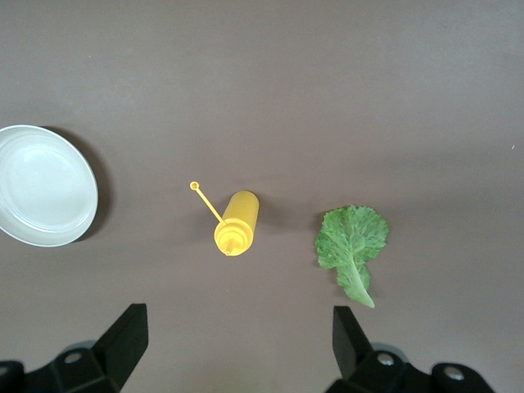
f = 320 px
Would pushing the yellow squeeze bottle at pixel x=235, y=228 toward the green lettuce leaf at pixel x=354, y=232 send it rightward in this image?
yes

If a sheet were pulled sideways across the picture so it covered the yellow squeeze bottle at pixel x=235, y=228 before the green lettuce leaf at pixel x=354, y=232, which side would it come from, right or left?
left

